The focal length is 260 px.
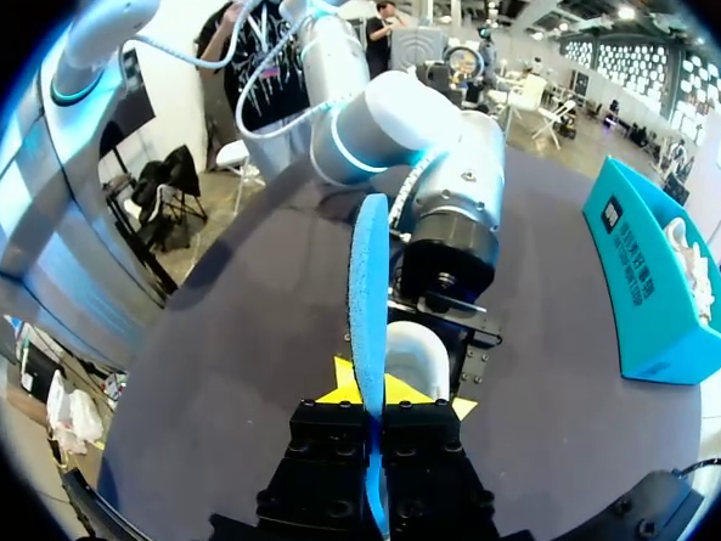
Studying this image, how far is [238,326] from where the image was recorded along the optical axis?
280mm

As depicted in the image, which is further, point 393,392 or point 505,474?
point 505,474

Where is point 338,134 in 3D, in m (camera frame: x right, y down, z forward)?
(-0.028, -0.161, 0.272)

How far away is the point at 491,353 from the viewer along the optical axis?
0.233 m

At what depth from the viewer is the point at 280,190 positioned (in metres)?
0.460

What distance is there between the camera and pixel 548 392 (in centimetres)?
19.3

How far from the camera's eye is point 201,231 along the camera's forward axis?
1701mm

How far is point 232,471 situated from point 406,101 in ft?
1.359

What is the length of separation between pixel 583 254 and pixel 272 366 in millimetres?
479

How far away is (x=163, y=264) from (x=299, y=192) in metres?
1.769

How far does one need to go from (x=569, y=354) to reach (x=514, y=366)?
8.2cm

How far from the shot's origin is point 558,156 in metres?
2.248

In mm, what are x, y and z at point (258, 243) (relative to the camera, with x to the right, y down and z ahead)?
(-156, -42, 369)

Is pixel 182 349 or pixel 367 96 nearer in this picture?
pixel 367 96

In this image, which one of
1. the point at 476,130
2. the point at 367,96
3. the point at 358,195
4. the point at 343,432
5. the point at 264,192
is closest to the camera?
the point at 343,432

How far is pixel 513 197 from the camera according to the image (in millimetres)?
403

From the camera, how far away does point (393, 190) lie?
0.425m

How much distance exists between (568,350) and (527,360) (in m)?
0.065

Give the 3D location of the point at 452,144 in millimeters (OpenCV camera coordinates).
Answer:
(100, -142, 247)

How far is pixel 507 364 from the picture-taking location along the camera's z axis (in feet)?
0.729

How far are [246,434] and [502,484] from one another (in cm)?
25.2

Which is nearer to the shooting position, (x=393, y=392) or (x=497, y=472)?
(x=393, y=392)

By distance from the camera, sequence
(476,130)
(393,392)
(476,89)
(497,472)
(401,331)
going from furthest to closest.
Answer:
(476,89) > (476,130) > (497,472) > (401,331) > (393,392)
